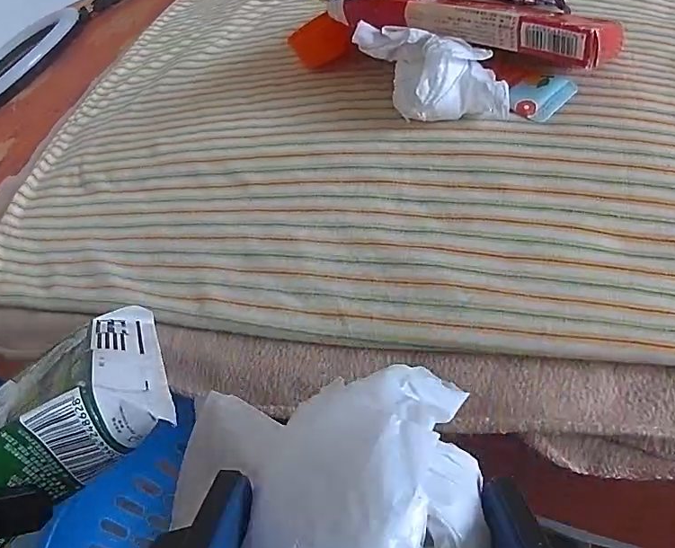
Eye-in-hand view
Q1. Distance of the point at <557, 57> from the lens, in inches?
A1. 9.1in

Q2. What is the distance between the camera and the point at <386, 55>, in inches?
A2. 10.7in

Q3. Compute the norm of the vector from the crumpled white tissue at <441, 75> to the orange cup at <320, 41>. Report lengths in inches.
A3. 3.9in

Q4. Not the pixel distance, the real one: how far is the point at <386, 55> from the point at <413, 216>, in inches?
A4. 3.8in

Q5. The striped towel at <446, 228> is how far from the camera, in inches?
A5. 8.9in

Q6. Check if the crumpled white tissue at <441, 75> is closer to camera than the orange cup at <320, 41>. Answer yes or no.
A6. yes

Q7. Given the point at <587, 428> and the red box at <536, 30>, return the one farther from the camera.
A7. the red box at <536, 30>

